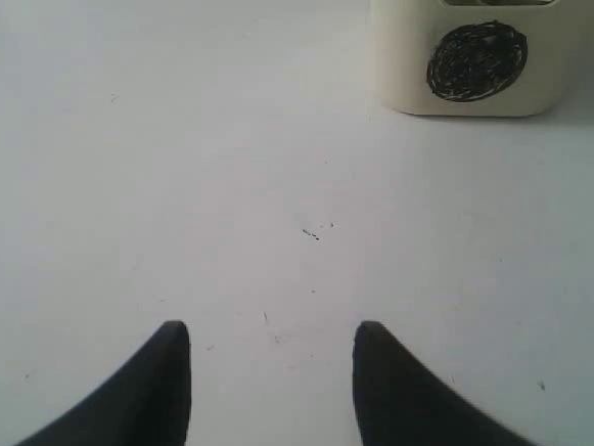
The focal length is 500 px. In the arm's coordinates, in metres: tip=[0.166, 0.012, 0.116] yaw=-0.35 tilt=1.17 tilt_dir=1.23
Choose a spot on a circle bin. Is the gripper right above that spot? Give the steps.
Circle bin: at (452, 56)
Where the gripper would land: below the picture
Error right in the picture ≈ 0.134 m
Error up in the picture ≈ 0.284 m
Picture right, in the arm's axes = (cos(yaw), sin(yaw)) = (cos(-0.35), sin(-0.35)) = (0.939, -0.343)
Picture up, in the arm's axes = (-sin(yaw), cos(yaw)) = (0.343, 0.939)
Move = error right · picture right + error up · picture up = 0.134 · (0.939, -0.343) + 0.284 · (0.343, 0.939) = (0.223, 0.221) m
Goal = tip + move = (0.166, 0.012) + (0.223, 0.221) = (0.389, 0.233) m
Distance to move = √(0.223² + 0.221²) = 0.314 m
Lined up (within 0.02 m)? 0.314 ≥ 0.02, so no
